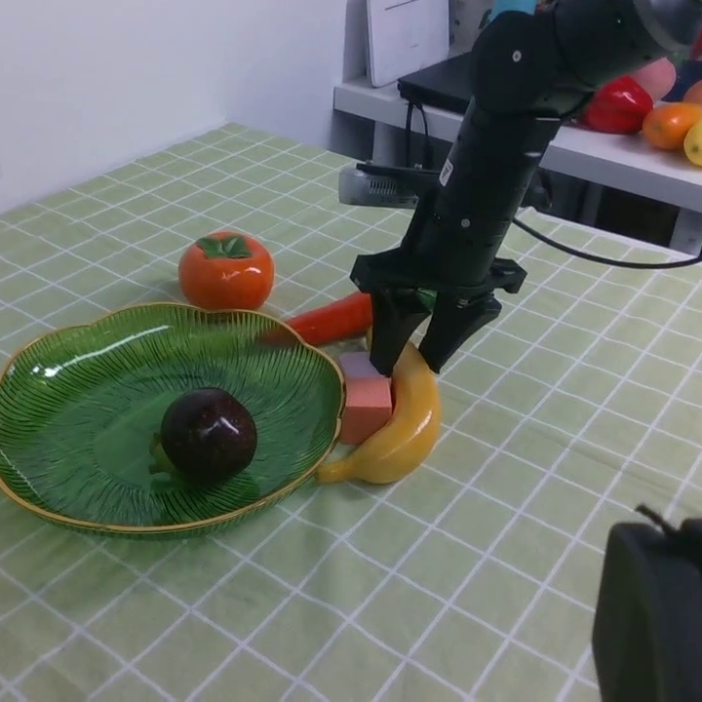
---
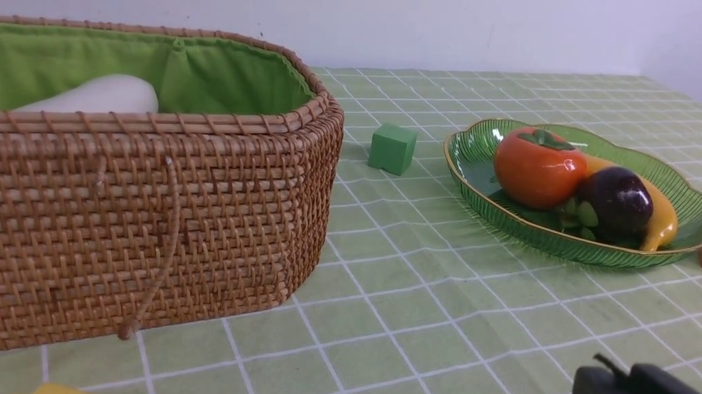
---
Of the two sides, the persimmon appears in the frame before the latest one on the left.
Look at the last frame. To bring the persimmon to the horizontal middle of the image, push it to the left.
